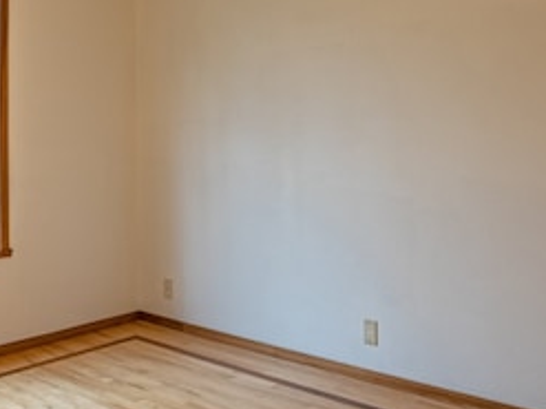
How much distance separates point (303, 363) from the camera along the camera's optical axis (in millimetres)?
3898

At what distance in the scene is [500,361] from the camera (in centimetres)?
325

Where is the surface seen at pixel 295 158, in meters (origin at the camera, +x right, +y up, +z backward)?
(0.11, 0.27, -3.85)

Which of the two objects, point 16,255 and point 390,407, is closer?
point 390,407

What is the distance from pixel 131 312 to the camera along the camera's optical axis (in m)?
4.76

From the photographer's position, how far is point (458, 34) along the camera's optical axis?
321cm

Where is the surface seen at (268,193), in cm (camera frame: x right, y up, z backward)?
(-4, 7, -399)

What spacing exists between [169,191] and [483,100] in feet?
7.08

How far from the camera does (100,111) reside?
4.39 metres

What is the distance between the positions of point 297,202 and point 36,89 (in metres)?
1.69

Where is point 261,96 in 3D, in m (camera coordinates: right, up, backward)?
(-0.07, 0.64, -3.96)

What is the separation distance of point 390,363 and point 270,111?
1.48 meters

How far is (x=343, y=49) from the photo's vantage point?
360 cm

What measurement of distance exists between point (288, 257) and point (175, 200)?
96 centimetres

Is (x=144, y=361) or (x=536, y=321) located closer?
(x=536, y=321)

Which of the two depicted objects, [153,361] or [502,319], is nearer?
[502,319]

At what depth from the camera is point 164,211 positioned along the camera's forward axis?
457 cm

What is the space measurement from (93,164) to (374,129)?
1884 mm

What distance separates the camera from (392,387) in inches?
140

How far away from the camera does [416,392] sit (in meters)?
3.50

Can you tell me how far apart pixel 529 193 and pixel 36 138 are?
2.70 m
